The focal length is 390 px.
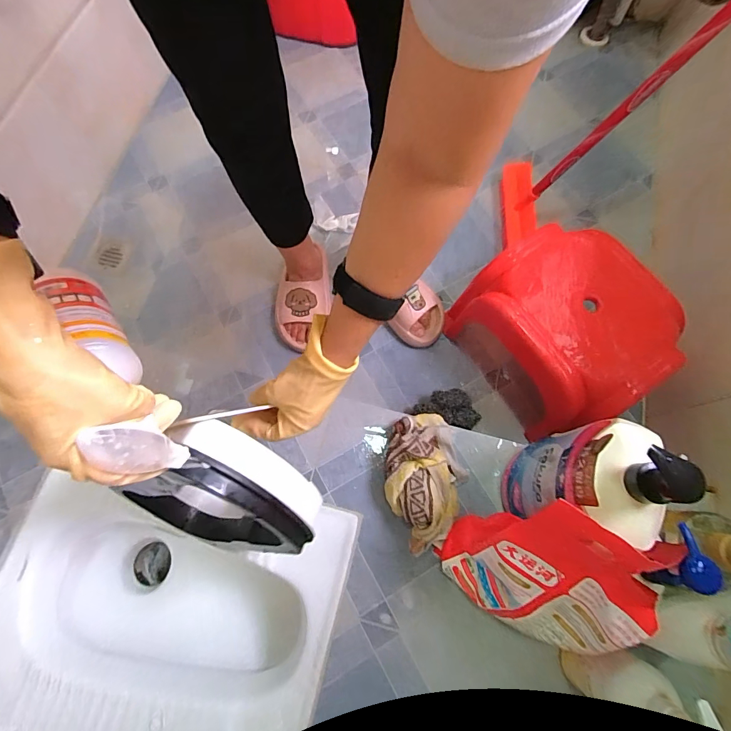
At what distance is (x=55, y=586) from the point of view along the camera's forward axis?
0.602m

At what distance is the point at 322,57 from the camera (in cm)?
114.0

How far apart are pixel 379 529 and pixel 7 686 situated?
55.0 cm

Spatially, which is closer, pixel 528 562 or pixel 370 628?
pixel 528 562

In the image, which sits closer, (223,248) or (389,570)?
(389,570)

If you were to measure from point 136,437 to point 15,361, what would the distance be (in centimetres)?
8.5

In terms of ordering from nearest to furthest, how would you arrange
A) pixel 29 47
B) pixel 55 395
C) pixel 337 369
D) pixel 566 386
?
pixel 55 395, pixel 337 369, pixel 566 386, pixel 29 47

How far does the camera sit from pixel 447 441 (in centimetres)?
59.3

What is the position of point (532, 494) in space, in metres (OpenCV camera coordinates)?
(0.210, 0.162, 0.491)

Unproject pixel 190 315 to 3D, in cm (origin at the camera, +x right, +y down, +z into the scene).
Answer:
(-39.3, -11.2, 87.6)

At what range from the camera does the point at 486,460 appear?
619 millimetres

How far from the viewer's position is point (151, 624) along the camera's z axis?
0.701 metres

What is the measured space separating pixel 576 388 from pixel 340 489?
402mm

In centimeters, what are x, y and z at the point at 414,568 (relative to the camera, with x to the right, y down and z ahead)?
(7.1, 29.9, 57.3)

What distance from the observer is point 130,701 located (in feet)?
1.747

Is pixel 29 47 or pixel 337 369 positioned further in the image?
pixel 29 47

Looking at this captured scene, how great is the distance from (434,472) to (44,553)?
0.602 meters

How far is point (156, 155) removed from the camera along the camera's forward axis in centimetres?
103.7

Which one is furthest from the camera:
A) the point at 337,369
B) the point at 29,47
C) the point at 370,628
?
the point at 29,47

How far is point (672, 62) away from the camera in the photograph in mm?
598

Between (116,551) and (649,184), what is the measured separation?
1.432 meters

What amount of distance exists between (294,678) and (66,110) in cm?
116.7

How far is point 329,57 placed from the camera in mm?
1138
